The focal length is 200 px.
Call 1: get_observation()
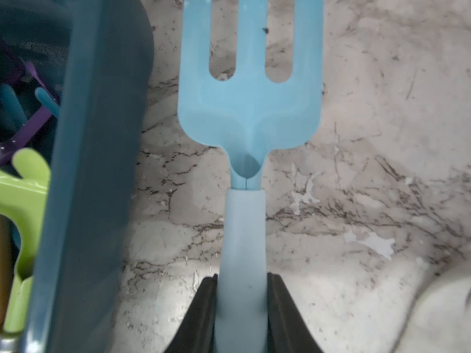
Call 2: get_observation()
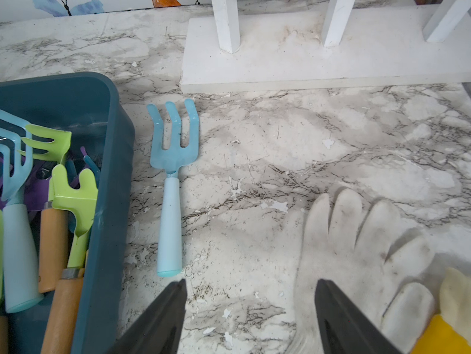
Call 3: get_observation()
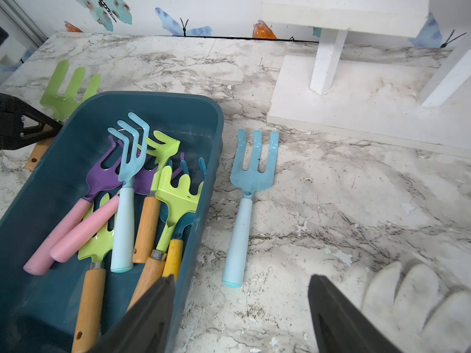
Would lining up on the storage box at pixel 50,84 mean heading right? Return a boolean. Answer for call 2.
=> False
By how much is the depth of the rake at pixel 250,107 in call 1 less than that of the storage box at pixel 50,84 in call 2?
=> 15.0 cm.
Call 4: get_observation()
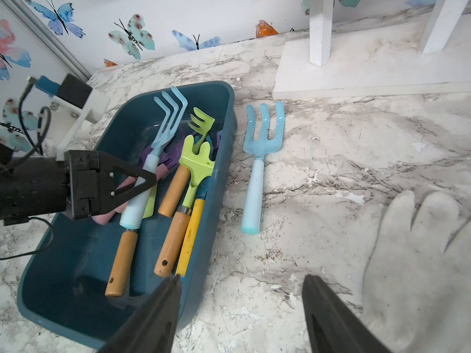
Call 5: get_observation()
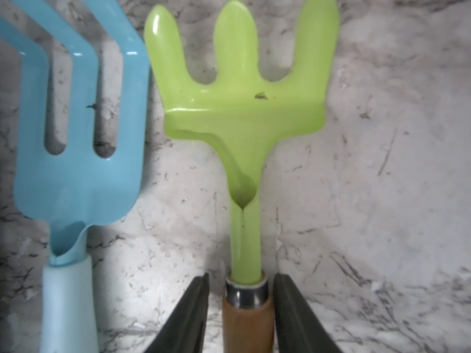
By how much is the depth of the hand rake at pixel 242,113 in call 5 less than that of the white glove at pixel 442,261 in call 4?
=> 10.7 cm.
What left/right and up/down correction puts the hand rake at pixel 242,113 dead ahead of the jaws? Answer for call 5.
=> Right by 0.2 cm and up by 7.2 cm.
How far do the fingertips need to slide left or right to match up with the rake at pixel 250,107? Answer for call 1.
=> Right by 0.6 cm.
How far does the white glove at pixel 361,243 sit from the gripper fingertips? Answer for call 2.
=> ~17.6 cm.
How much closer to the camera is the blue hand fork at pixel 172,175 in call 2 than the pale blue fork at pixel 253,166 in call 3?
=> 5.8 cm.
